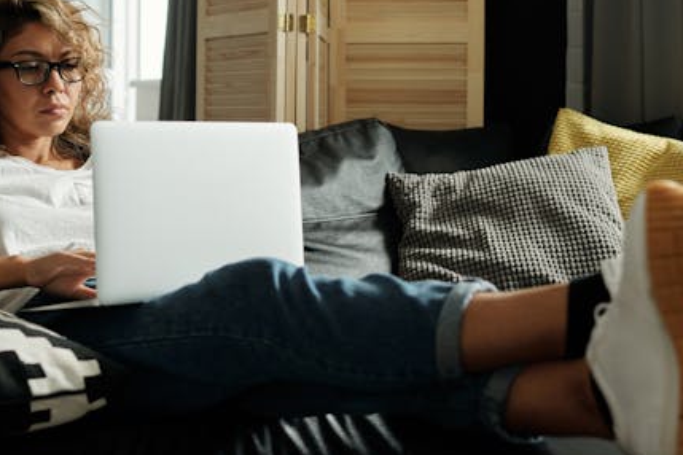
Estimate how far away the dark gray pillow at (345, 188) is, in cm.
238.3
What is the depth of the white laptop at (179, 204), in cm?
150.6
